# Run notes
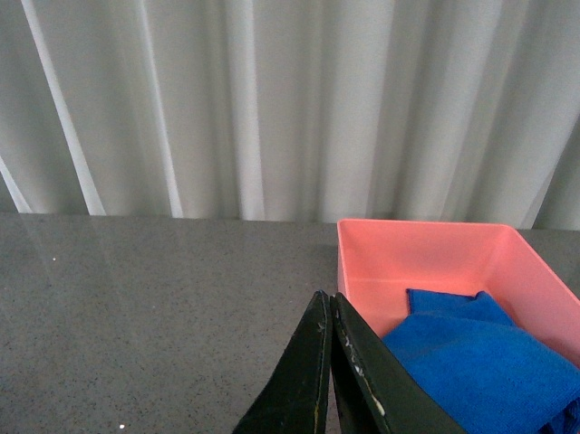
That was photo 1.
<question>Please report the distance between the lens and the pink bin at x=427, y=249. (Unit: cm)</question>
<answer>51.8</answer>
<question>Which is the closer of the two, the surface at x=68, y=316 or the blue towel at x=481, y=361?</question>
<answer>blue towel at x=481, y=361</answer>
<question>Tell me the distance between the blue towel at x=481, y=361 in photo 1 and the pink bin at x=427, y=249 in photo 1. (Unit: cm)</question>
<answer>20.6</answer>
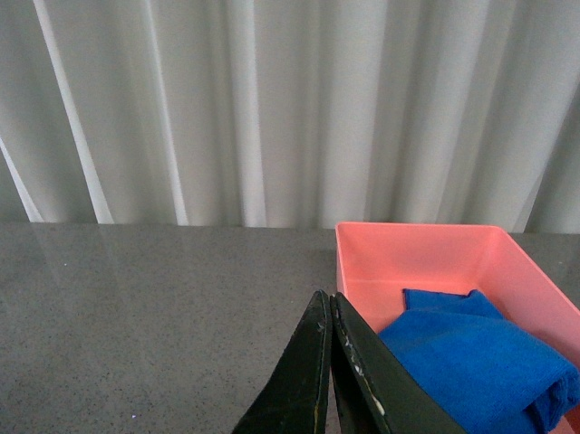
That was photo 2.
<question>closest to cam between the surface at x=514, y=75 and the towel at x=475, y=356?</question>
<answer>towel at x=475, y=356</answer>
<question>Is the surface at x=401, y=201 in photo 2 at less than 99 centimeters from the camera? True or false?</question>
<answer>True.</answer>
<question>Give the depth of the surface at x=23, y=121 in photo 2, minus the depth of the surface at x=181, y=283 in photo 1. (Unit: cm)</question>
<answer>10.6</answer>
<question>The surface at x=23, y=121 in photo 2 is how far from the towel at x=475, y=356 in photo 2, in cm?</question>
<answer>79.0</answer>
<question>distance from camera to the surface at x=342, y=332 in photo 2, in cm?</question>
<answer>8.1</answer>
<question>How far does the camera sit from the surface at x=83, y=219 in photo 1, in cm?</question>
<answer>69.1</answer>
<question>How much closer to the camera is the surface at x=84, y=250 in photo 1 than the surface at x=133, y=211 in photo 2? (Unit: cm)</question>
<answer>13.8</answer>
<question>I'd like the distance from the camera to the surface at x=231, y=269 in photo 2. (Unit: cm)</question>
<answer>60.0</answer>
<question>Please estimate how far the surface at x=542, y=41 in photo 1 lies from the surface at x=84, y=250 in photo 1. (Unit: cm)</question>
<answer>79.4</answer>
